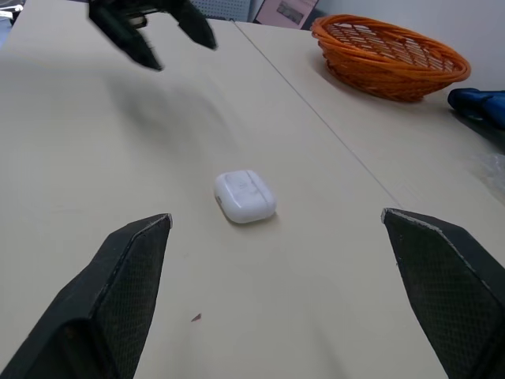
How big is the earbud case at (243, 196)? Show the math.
Actual span ≈ 4.4 cm
Edges: (218, 203), (270, 189)
Span in the image = sqrt((270 - 218)^2 + (203 - 189)^2) = 54 px
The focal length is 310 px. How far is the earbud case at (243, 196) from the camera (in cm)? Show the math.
Distance = focal length * actual span / span in the image = 310 * 4.4 / 54 = 25.3 cm
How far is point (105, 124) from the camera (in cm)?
29.8
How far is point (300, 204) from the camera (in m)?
0.28
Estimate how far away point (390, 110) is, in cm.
48.9
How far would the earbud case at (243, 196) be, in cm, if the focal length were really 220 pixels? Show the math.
Distance = focal length * actual span / span in the image = 220 * 4.4 / 54 = 17.9 cm
